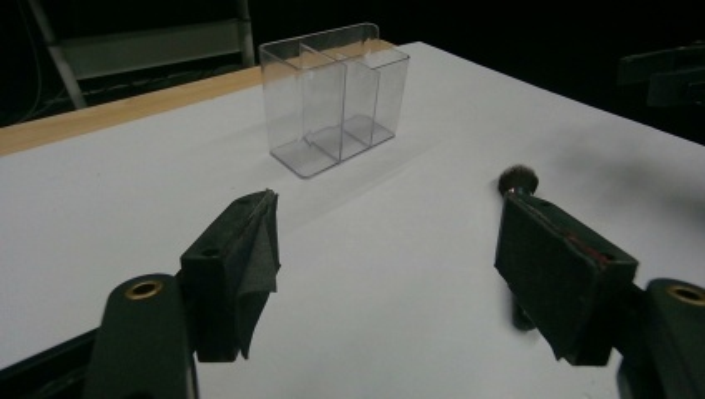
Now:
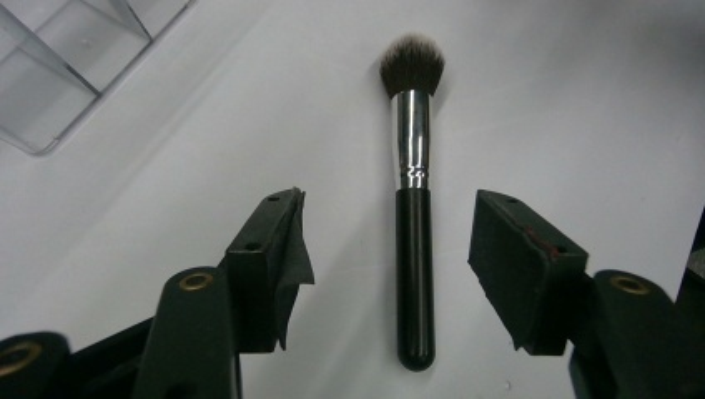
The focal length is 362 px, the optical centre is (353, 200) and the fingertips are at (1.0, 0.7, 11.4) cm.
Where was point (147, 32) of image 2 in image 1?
[370, 142]
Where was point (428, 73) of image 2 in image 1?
[530, 181]
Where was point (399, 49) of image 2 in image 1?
[513, 168]
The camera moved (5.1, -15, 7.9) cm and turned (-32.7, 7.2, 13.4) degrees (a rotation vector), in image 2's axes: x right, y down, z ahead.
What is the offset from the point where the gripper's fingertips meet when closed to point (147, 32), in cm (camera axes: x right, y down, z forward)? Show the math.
Match in image 1: (370, 142)
Lens distortion: small
With the camera's turn undone = (370, 142) rotated by (32.7, -7.2, -13.4) degrees = (273, -120)
Shift in y = -120 - 32 = -152 px
Pixels from centre = -120 - 200 = -320 px
Depth = (focal length × move down - pixels from centre × move ahead) / shift = (362 × (-15) - (-320) × 7.9) / (-152) = (-5430 - (-2528)) / (-152) = -2902 / (-152) = 19.1 cm
Right of the camera ≈ -11.0 cm
Down from the camera ≈ -9.0 cm
From the fingertips = (right, down, depth) - fingertips = (-11.0, -9.0, 19.1) - (1.0, 0.7, 11.4) = (-12.0, -9.7, 7.7) cm
Is that point where the fingertips would close? no
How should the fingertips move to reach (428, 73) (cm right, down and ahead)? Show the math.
Match in image 1: (530, 181)
Lens distortion: small
With the camera's turn undone = (530, 181) rotated by (32.7, -7.2, -13.4) degrees = (475, -99)
Shift in y = -99 - 73 = -172 px
Pixels from centre = -99 - 200 = -299 px
Depth = (focal length × move down - pixels from centre × move ahead) / shift = (362 × (-15) - (-299) × 7.9) / (-172) = (-5430 - (-2362.1)) / (-172) = -3067.9 / (-172) = 17.8 cm
Right of the camera = (x - centre x) × depth / focal length = (428 - 353) × 17.8 / 362 = 3.7 cm
Down from the camera = (y - centre y) × depth / focal length = (73 - 200) × 17.8 / 362 = -6.2 cm
From the fingertips = (right, down, depth) - fingertips = (3.7, -6.2, 17.8) - (1.0, 0.7, 11.4) = (2.7, -6.9, 6.4) cm
Is that point where the fingertips would close? no
